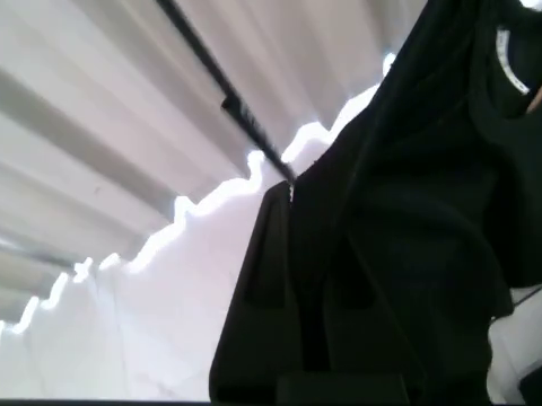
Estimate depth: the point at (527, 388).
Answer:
The depth is 67.0cm.
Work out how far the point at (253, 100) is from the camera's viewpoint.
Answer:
It's roughly 114.7cm from the lens.
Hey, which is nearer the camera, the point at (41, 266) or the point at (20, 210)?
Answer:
The point at (20, 210) is closest.
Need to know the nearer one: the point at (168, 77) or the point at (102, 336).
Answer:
The nearer one is the point at (168, 77).
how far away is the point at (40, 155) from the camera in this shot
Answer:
Estimated at 101.7cm.
